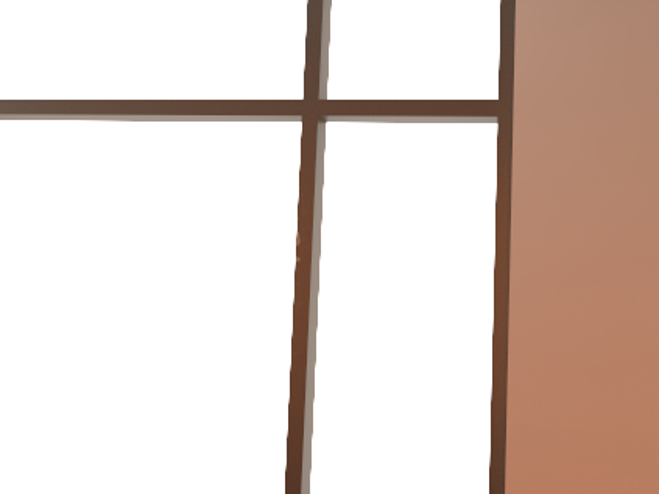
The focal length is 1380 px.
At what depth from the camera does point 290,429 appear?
5.14 meters

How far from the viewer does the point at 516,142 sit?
4.97 m

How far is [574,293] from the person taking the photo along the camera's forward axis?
4.89 metres

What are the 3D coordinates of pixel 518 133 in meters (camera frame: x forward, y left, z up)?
(4.97, -0.67, 0.41)

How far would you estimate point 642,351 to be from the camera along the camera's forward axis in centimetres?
482

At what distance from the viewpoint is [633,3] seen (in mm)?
4918

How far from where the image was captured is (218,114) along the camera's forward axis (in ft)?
17.4

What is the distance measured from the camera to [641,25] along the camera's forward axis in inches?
193

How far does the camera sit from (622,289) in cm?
485

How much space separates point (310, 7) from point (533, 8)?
2.80ft

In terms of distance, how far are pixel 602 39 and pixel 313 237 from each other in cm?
128

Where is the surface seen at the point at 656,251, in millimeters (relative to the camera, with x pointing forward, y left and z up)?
(4833, -1121, -11)

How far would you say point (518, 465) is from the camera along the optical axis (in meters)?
4.88

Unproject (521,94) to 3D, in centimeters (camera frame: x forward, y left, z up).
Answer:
(498, -69, 55)
